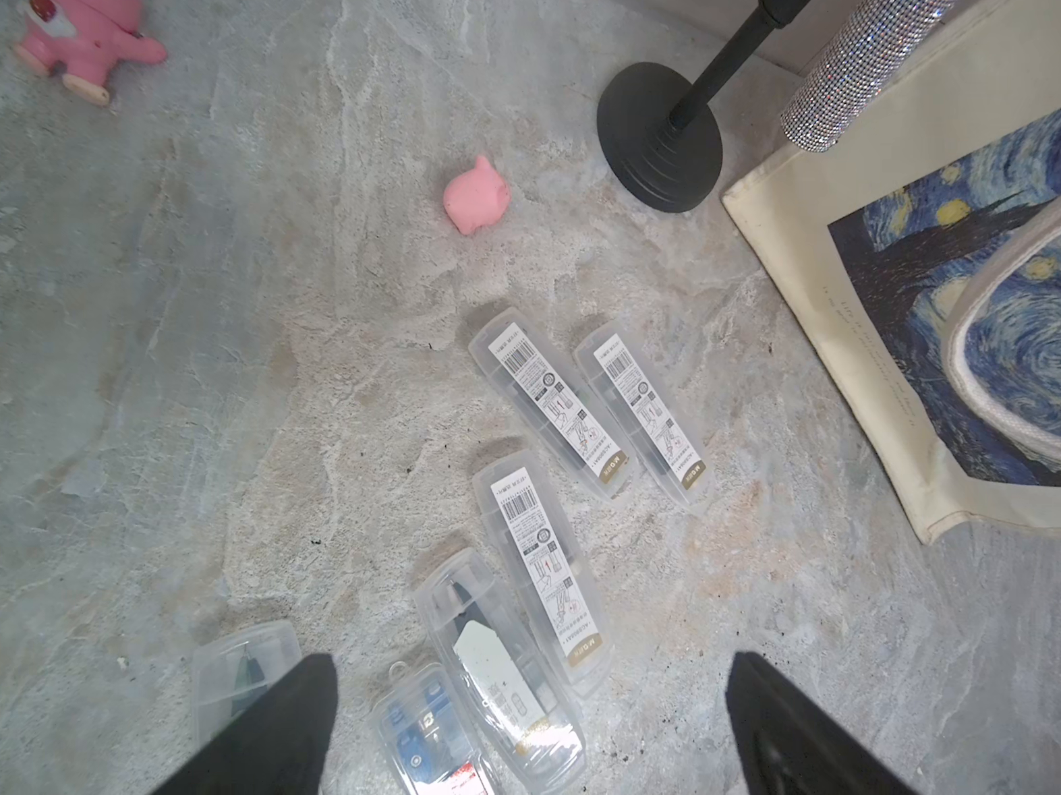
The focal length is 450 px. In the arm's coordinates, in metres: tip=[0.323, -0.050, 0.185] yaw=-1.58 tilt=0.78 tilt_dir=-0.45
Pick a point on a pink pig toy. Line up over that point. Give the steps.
Pink pig toy: at (80, 21)
Going straight down, the gripper lands at: (416, 575)
Gap right in the picture ≈ -0.172 m
Gap up in the picture ≈ 0.242 m
Picture right, in the arm's axes = (cos(yaw), sin(yaw)) = (cos(-1.58), sin(-1.58)) = (-0.009, -1.000)
Picture up, in the arm's axes = (-sin(yaw), cos(yaw)) = (1.000, -0.009)
Move = gap right * picture right + gap up * picture up = -0.172 * (-0.009, -1.000) + 0.242 * (1.000, -0.009) = (0.244, 0.170) m
Goal = tip + move = (0.323, -0.050) + (0.244, 0.170) = (0.567, 0.120) m
Length of the move = sqrt(0.244^2 + 0.170^2) = 0.297 m
Lined up already (within 0.02 m)? 0.297 >= 0.02, so no
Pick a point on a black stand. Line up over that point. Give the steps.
Black stand: at (656, 125)
Going straight down, the gripper lands at: (416, 575)
Gap right in the picture ≈ 0.159 m
Gap up in the picture ≈ 0.305 m
Picture right, in the arm's axes = (cos(yaw), sin(yaw)) = (cos(-1.58), sin(-1.58)) = (-0.009, -1.000)
Picture up, in the arm's axes = (-sin(yaw), cos(yaw)) = (1.000, -0.009)
Move = gap right * picture right + gap up * picture up = 0.159 * (-0.009, -1.000) + 0.305 * (1.000, -0.009) = (0.304, -0.162) m
Goal = tip + move = (0.323, -0.050) + (0.304, -0.162) = (0.627, -0.212) m
Length of the move = sqrt(0.304^2 + (-0.162)^2) = 0.344 m
Lined up already (within 0.02 m)? 0.344 >= 0.02, so no
